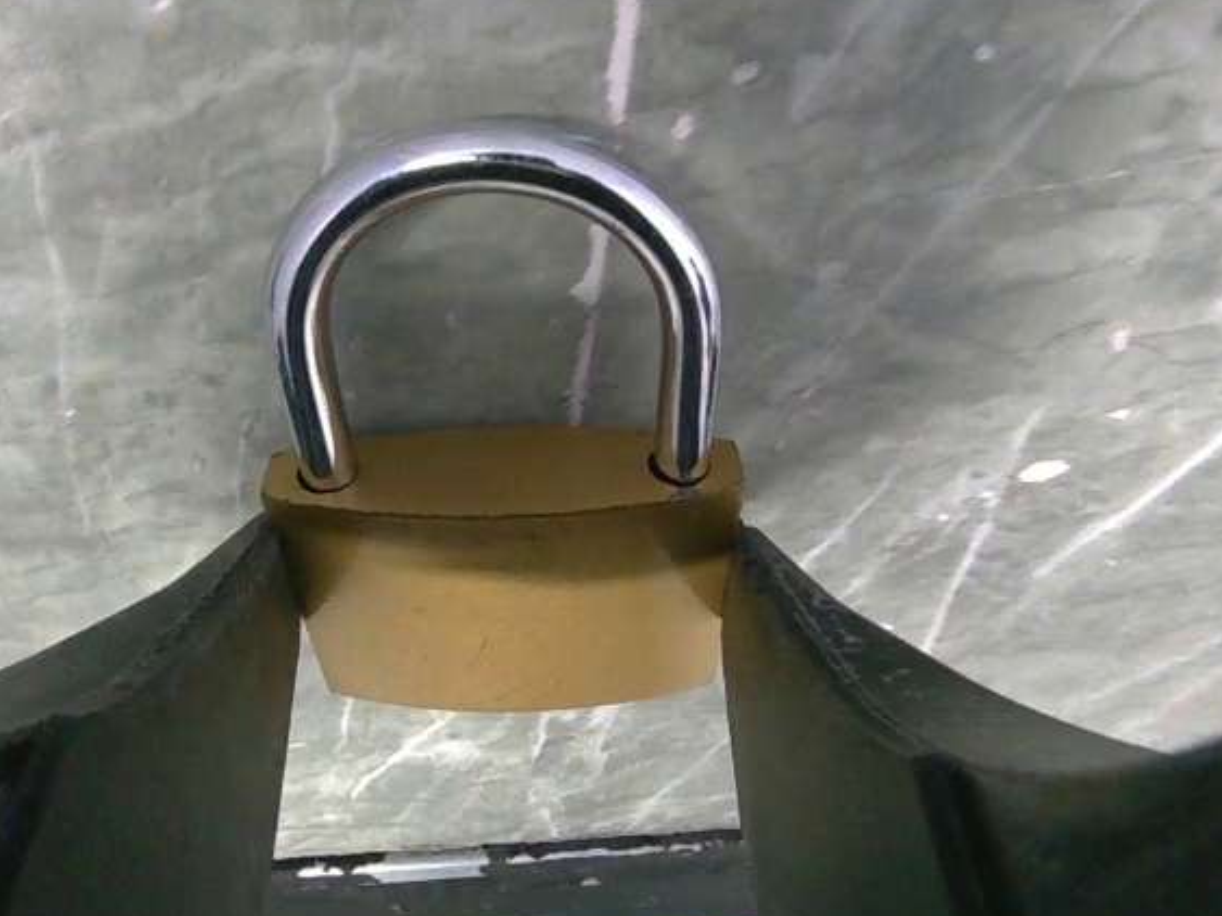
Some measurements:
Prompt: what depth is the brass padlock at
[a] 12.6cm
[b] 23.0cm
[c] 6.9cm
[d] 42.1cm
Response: a

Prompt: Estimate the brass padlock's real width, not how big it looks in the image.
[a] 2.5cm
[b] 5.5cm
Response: b

